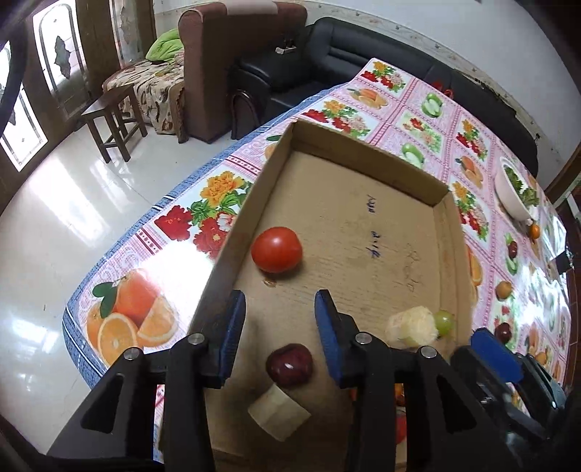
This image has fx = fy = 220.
Is the red tomato at x=277, y=249 narrow enough for the jaws at an opening of 5.4 centimeters? Yes or no?
yes
does moving the cardboard box at x=348, y=197 to the dark red fruit at x=289, y=364 mean bringing it closer to the camera or farther from the camera?
closer
Is the cardboard box at x=348, y=197 farther from the camera or closer to it than the red tomato at x=277, y=249?
farther
To get to the cardboard box at x=348, y=197, what vertical direction in the photo does the dark red fruit at x=289, y=364 need to move in?
up
In this photo, would you say the dark red fruit at x=289, y=364 is down or up from the red tomato at x=277, y=249?
down
